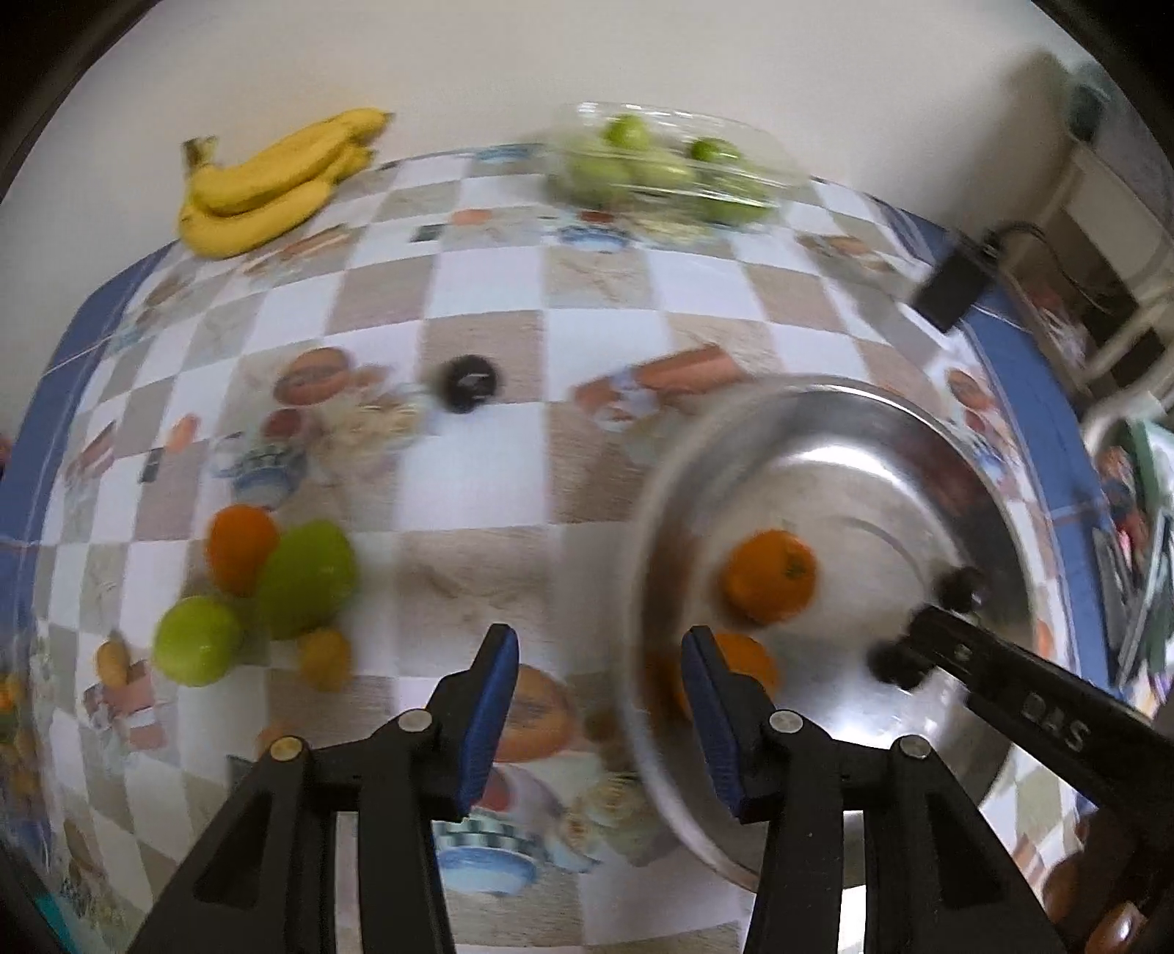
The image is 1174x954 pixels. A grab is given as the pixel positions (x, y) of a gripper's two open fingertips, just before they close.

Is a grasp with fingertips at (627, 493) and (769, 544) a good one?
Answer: No

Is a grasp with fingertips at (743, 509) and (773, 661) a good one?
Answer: Yes

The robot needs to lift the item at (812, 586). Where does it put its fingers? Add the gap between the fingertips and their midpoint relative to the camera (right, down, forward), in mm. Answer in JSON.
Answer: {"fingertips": [[728, 522], [790, 645]], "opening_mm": 58, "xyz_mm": [67, 27, 175]}

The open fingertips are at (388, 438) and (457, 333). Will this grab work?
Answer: No

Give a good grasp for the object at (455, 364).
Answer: [[423, 409], [523, 379]]

